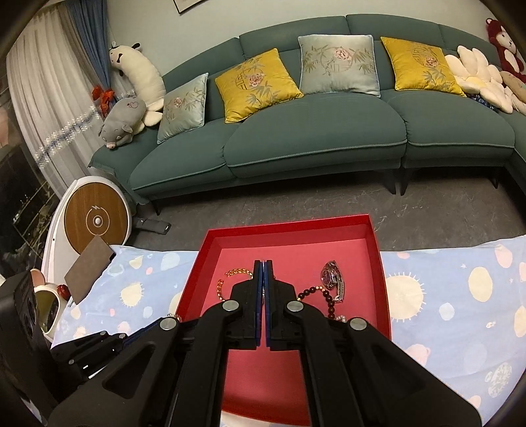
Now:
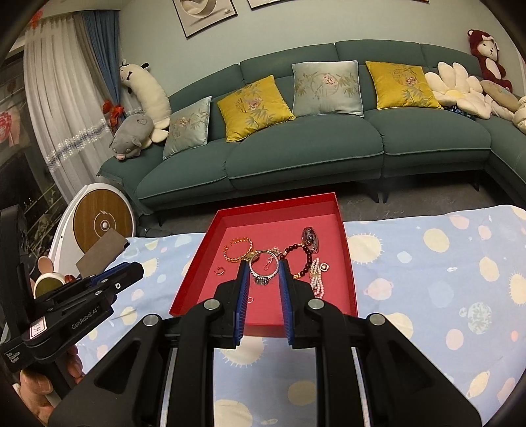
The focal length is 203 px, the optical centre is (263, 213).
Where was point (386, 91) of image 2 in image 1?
[405, 70]
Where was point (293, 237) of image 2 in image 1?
[309, 274]
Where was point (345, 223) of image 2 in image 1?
[381, 257]
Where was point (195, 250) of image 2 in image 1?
[185, 277]
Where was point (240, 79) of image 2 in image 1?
[240, 54]
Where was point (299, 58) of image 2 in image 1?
[306, 30]
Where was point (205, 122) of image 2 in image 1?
[201, 102]
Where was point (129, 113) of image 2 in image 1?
[121, 96]
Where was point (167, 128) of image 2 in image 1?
[161, 110]
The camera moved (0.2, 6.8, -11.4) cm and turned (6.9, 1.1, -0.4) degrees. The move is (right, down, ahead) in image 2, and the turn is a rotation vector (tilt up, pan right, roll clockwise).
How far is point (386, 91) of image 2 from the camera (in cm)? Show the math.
Match in image 1: (405, 70)
Lens distortion: too large to triangulate
Depth by eye ≈ 83.1 cm
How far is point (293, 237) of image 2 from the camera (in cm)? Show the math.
Match in image 1: (309, 274)
Lens distortion: small
With the camera's turn undone = (309, 274) rotated by (-6.9, -1.1, 0.4) degrees = (306, 302)
Shift in y = 302 − 237 = 65 px
Pixels from centre = 302 − 213 = 89 px
Depth = (focal length × move down − pixels from centre × move ahead) ÷ shift = (203 × 6.8 − 89 × (-11.4)) ÷ 65 = (1380.4 − (-1014.6)) ÷ 65 = 2395 ÷ 65 = 36.8 cm
